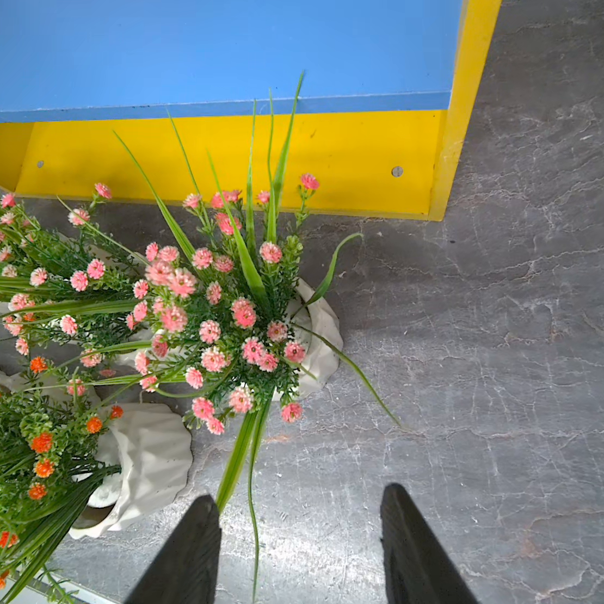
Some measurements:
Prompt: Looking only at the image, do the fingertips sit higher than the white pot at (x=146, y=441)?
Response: No.

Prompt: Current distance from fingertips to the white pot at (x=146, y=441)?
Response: 229mm.

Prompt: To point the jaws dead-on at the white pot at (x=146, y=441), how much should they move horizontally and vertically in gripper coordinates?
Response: 117mm left and 123mm down.

